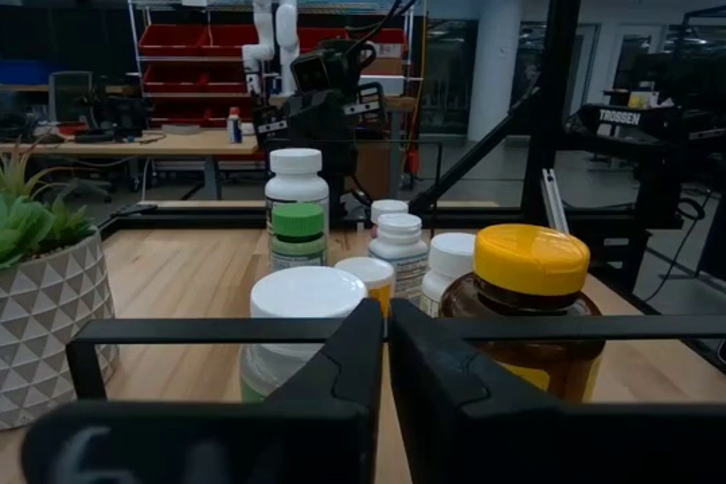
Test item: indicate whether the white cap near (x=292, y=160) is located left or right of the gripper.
left
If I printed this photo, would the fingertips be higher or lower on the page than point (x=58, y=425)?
higher
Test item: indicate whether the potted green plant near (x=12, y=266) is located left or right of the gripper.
left
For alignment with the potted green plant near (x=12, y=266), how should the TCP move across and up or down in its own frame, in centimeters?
23.6 cm left; 5.6 cm down
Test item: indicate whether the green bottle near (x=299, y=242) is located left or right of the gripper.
left
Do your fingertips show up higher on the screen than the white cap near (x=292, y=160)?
no
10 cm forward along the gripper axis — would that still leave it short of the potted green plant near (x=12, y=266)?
yes
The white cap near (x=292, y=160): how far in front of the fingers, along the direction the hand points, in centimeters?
around 32.8 cm
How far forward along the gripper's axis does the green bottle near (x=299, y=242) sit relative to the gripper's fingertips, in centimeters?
around 23.8 cm
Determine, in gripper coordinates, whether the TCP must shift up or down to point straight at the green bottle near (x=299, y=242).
down
